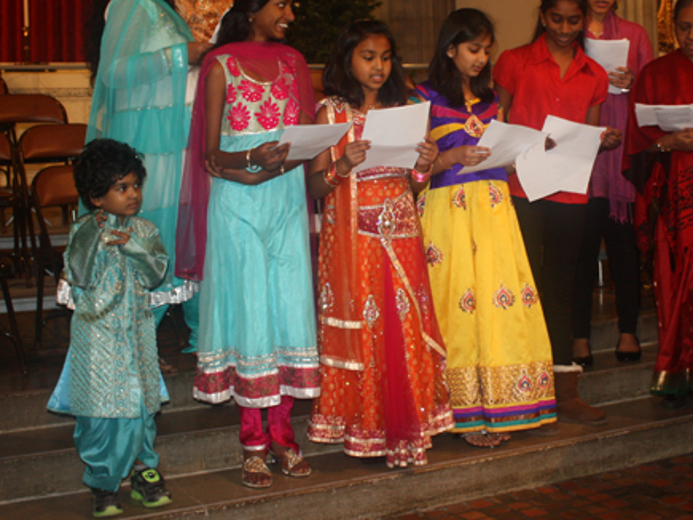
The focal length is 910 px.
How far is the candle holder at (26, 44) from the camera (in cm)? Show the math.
Edges: (26, 25), (27, 63)
Real size: about 33.5 cm
Apparent size = sqrt((27 - 26)^2 + (63 - 25)^2) = 38 px
Distance from the camera = focal length * real size / apparent size = 910 * 33.5 / 38 = 802.2 cm
